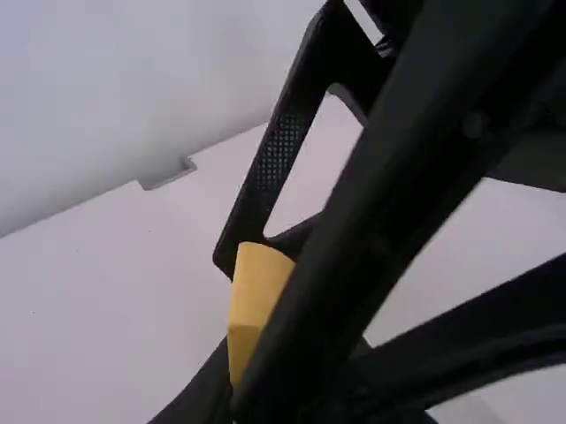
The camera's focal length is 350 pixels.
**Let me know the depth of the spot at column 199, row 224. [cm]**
35.3 cm

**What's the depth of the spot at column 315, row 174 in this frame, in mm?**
405 mm

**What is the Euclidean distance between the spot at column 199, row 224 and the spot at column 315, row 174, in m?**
0.145 m

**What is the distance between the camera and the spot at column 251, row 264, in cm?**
8.1 cm

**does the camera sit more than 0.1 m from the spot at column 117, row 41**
yes

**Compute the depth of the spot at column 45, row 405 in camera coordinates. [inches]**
9.3 in

